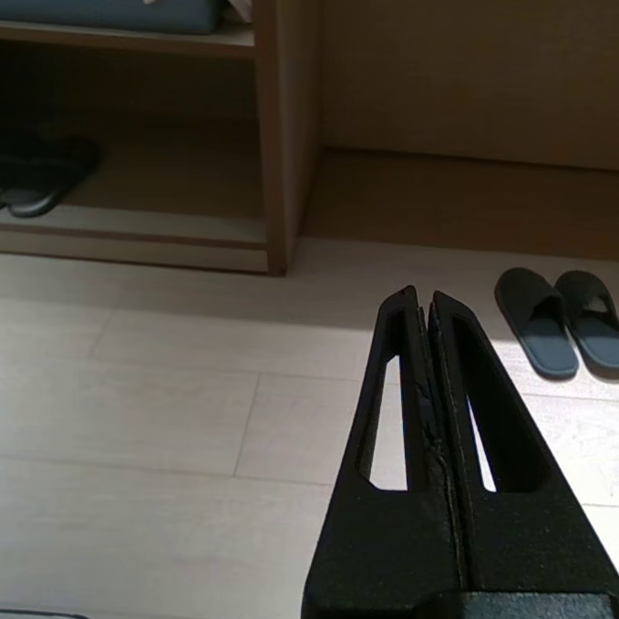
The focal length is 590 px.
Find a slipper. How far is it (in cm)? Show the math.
Pixel: (528, 297)
Edge pixels: (517, 336), (564, 309)
Size in the image = √((564 − 517)² + (336 − 309)²) = 54 px
True size ≈ 10.2 cm
Distance from the camera = focal length × true size ÷ size in the image = 590 × 10.2 ÷ 54 = 111.4 cm
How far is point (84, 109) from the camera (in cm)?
142.0
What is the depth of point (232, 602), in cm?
70.3
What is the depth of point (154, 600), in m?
0.70
